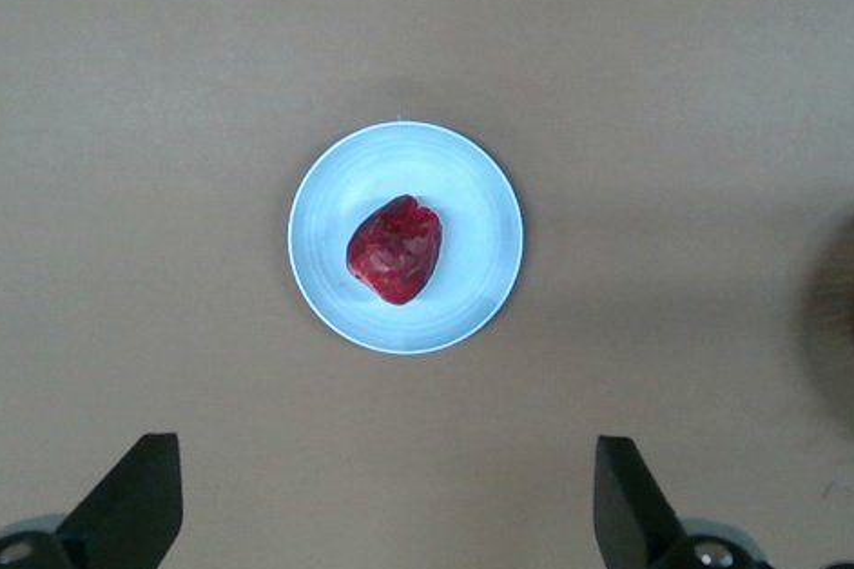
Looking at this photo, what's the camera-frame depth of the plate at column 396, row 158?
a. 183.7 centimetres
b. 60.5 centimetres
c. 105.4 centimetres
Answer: b. 60.5 centimetres
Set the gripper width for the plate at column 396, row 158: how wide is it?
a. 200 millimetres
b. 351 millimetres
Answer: a. 200 millimetres
